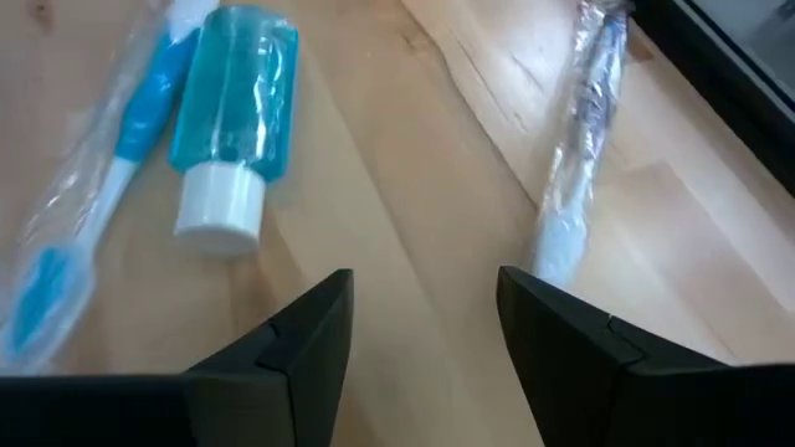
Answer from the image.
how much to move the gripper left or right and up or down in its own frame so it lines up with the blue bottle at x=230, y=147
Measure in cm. It's 5.9 cm to the left and 3.4 cm up in the gripper's frame.
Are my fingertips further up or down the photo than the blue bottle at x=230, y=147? The fingertips are further down in the photo.
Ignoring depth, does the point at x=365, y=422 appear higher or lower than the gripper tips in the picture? In the picture, the point at x=365, y=422 appears lower than the gripper tips.
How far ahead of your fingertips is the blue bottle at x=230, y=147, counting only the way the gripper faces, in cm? Around 2.2 cm forward.
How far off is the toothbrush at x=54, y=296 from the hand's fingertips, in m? approx 0.091 m
